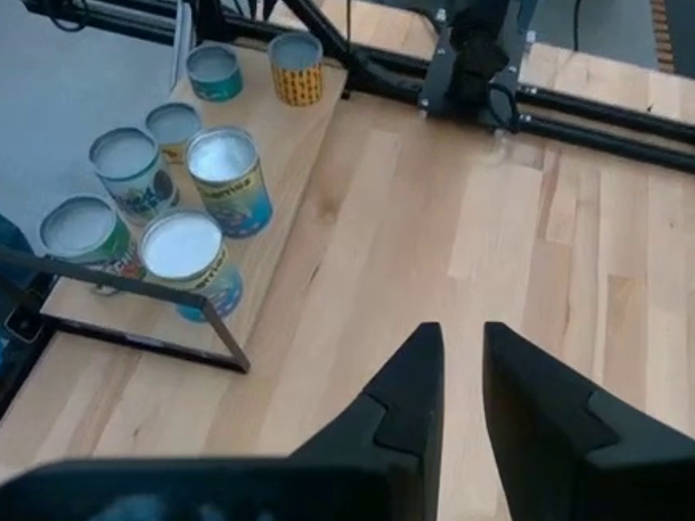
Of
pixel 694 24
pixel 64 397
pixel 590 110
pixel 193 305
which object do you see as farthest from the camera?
pixel 694 24

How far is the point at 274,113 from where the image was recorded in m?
0.651

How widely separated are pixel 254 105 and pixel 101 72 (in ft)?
5.166

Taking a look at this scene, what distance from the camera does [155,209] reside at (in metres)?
0.553

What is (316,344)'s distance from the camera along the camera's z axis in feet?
1.817

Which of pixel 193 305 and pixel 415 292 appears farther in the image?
pixel 415 292

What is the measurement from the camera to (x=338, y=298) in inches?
22.78

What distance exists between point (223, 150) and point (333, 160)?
0.198 metres

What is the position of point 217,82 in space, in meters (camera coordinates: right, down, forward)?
(-0.154, -0.215, 0.642)

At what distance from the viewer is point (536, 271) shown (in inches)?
23.17

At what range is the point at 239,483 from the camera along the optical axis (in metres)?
0.034

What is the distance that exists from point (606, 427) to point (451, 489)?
46.9cm

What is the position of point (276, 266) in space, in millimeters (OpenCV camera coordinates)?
(-79, 7, 602)

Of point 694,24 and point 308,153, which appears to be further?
point 694,24

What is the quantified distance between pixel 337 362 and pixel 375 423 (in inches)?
19.26

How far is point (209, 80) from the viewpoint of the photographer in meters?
0.641

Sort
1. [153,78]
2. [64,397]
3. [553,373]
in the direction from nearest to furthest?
1. [553,373]
2. [64,397]
3. [153,78]

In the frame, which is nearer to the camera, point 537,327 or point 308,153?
point 537,327

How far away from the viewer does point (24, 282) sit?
0.524m

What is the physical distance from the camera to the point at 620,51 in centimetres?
203.7

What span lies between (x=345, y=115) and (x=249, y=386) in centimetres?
38.0

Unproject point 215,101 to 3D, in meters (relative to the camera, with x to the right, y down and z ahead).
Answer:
(-0.160, -0.198, 0.661)

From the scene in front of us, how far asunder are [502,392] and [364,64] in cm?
66.8
